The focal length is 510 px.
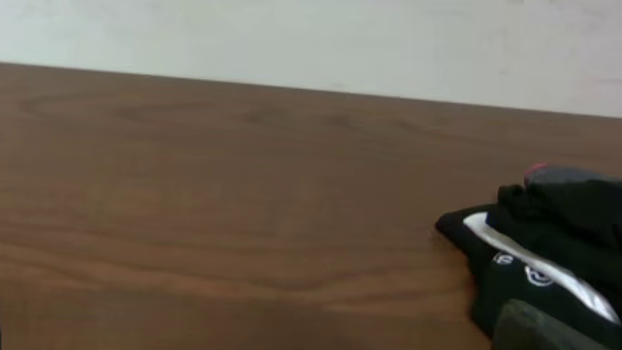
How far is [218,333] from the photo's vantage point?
0.300 meters

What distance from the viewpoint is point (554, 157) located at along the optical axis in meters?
0.562

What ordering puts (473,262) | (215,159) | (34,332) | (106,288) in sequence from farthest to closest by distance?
(215,159) > (473,262) > (106,288) > (34,332)

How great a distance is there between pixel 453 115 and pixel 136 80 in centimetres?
37.9

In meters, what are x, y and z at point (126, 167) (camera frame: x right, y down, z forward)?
(-0.163, -0.007, 0.430)

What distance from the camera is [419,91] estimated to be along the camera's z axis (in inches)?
25.14

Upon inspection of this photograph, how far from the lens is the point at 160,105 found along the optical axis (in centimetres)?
53.7

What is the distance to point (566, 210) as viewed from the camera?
0.350 meters

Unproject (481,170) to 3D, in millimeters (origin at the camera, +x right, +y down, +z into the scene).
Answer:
(163, -5, 517)

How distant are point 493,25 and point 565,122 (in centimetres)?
15.1

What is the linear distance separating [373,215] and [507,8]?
1.061 ft

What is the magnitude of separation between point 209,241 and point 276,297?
0.069m

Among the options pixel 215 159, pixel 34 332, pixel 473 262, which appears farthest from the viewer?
pixel 215 159

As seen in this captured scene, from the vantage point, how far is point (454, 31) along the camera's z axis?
60.1cm

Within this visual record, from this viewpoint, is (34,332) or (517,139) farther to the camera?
(517,139)

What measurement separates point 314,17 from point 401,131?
6.43 inches

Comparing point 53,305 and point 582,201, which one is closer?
point 53,305

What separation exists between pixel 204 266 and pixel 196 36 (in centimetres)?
33.1

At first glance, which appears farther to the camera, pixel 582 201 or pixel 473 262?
pixel 473 262

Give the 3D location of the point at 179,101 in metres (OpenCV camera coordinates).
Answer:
(-0.148, -0.082, 0.550)

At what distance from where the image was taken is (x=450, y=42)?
608 mm

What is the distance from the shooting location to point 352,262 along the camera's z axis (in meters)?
0.374

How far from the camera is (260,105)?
0.571m
